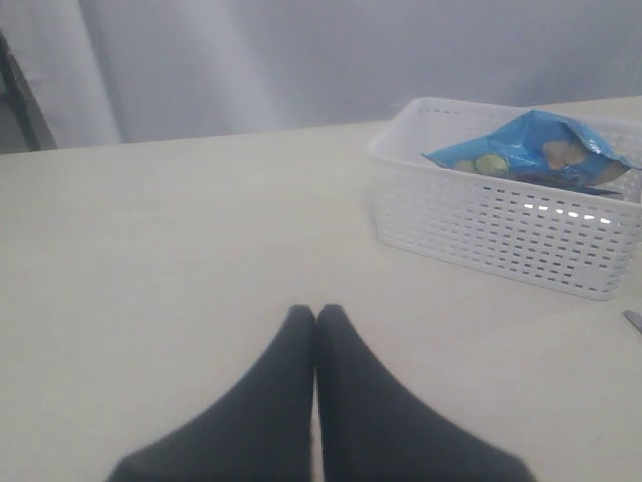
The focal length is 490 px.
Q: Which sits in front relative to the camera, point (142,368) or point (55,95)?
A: That would be point (142,368).
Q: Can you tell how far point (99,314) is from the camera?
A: The camera is 15.9 inches from point (99,314).
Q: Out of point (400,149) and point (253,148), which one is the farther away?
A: Point (253,148), by depth.
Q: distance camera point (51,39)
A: 26.5 inches.
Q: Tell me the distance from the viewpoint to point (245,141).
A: The depth is 26.9 inches.
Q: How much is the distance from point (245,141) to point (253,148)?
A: My estimate is 1.1 inches.
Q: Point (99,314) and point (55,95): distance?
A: That's roughly 17.7 inches.
